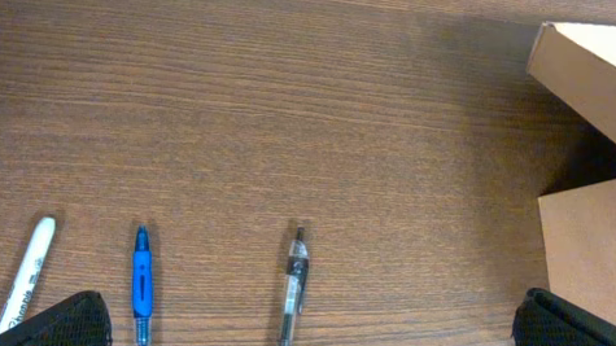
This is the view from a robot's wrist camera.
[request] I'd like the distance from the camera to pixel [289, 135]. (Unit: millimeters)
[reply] 312 mm
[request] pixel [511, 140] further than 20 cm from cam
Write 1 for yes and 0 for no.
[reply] 1
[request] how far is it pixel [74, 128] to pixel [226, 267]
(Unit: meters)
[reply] 0.143 m
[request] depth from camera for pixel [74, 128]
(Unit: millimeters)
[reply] 294 mm
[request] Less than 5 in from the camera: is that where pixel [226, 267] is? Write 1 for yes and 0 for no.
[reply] 0
